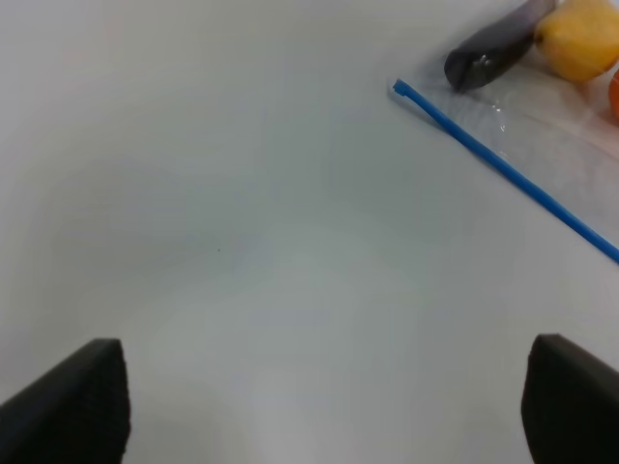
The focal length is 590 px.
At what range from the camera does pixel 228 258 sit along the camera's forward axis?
0.44 m

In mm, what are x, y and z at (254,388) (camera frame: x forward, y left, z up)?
(378, 34, -102)

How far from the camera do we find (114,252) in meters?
0.44

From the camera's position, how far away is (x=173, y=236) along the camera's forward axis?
1.481 ft

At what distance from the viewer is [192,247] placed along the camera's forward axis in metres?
0.45

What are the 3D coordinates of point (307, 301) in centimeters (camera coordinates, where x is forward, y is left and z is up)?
(41.8, 0.1, -5.2)

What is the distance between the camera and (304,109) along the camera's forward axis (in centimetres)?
53.8

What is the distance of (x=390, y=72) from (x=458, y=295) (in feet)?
0.83

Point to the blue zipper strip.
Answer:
[503,168]

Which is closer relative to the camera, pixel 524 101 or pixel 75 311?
pixel 75 311

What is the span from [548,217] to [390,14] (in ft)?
0.96

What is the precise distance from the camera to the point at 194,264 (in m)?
0.44

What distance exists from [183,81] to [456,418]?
15.08 inches

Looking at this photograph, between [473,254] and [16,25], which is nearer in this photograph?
[473,254]

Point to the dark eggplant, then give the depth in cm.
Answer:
(489, 54), 50.2 cm

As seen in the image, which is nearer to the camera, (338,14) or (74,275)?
(74,275)

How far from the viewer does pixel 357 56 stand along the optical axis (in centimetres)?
58.7

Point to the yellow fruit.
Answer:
(580,38)

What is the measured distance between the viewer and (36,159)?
1.632ft

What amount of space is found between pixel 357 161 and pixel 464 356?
18.9cm
